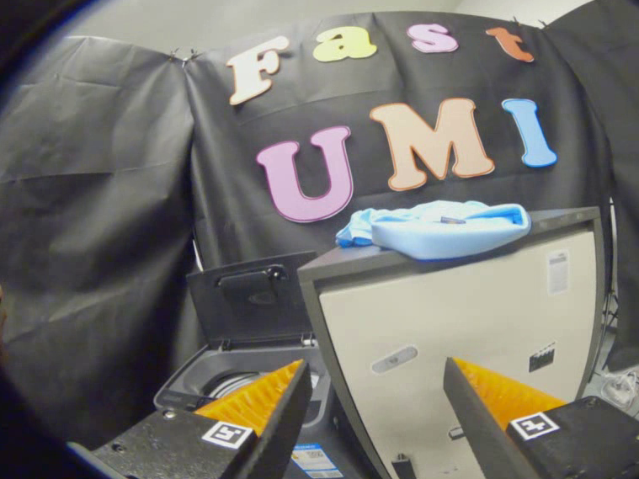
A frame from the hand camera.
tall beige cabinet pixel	(474, 335)
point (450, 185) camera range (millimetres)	706
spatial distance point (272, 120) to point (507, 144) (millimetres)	746
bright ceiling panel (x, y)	Not in the image
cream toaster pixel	Not in frame
